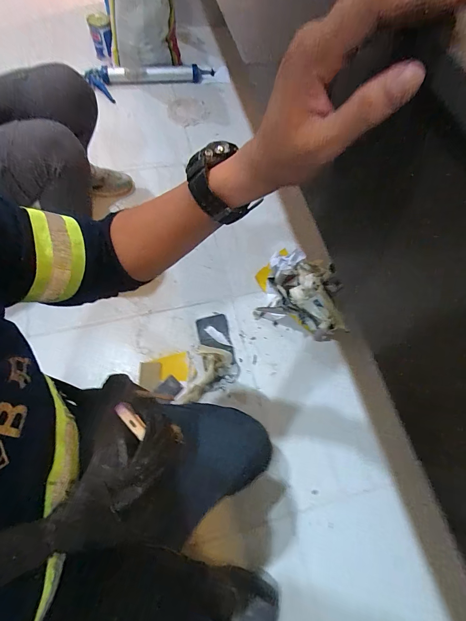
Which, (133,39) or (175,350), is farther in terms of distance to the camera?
(133,39)

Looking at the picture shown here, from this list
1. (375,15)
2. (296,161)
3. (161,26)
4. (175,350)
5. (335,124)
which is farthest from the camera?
(161,26)

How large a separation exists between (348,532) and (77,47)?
206.1 cm

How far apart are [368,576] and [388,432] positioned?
0.325 m

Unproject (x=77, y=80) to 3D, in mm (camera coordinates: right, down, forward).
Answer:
(-362, -536, 731)

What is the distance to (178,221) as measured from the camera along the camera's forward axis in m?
0.341

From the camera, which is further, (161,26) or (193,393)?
(161,26)

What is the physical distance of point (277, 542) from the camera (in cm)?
73.9

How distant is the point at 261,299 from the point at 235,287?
0.091m

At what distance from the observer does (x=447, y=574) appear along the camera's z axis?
700 millimetres

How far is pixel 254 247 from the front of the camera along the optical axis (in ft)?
3.510

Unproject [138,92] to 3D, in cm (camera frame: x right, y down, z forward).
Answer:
(-40.4, -93.2, 134.6)

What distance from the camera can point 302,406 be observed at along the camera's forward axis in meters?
0.867

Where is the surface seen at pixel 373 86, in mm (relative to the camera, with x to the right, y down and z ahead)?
(78, -125, 175)

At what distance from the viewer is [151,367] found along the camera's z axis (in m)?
0.883

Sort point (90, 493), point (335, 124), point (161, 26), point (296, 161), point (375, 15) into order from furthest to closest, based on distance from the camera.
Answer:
point (161, 26), point (90, 493), point (296, 161), point (335, 124), point (375, 15)

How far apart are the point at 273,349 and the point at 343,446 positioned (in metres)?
0.315

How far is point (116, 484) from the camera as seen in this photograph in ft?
0.999

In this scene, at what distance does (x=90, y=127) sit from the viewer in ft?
2.591

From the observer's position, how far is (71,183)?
25.39 inches

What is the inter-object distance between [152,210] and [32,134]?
0.449m

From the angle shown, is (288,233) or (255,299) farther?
(288,233)

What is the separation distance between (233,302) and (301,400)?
1.159 feet
